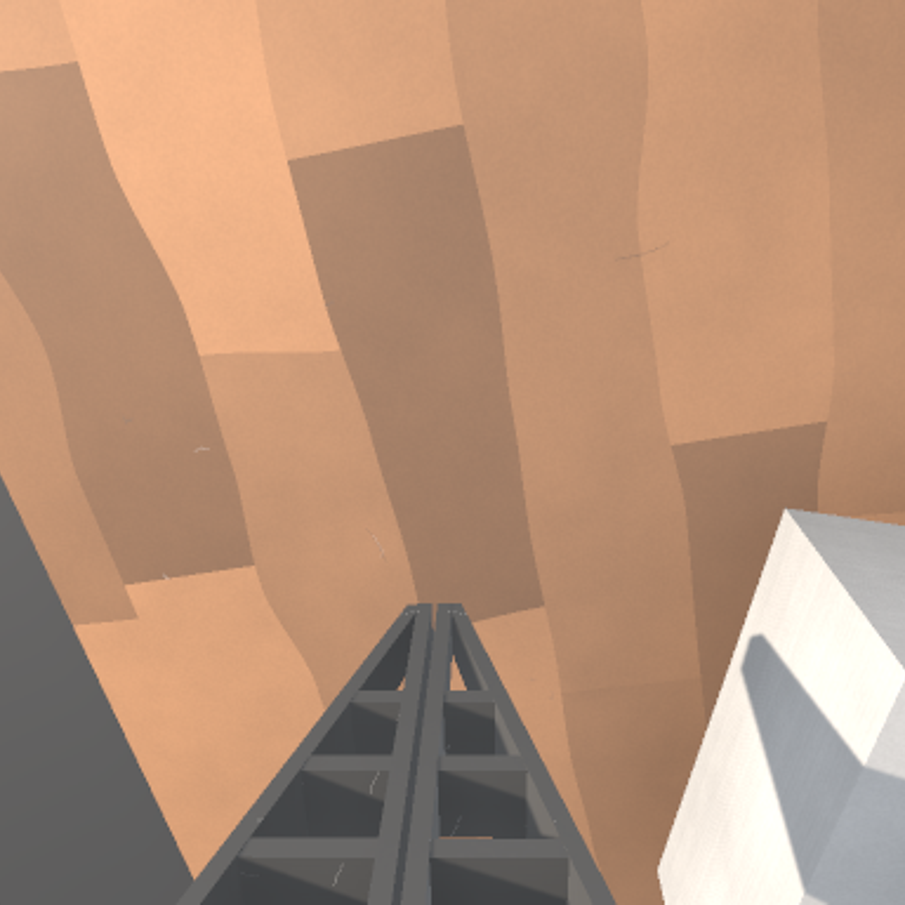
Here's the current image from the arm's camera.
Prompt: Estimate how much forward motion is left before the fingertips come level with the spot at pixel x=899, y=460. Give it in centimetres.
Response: roughly 4.3 centimetres

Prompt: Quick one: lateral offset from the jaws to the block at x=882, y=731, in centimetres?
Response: right: 7.4 centimetres

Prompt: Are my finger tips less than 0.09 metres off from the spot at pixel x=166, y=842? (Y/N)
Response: N

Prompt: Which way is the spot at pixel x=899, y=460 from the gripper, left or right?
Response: right

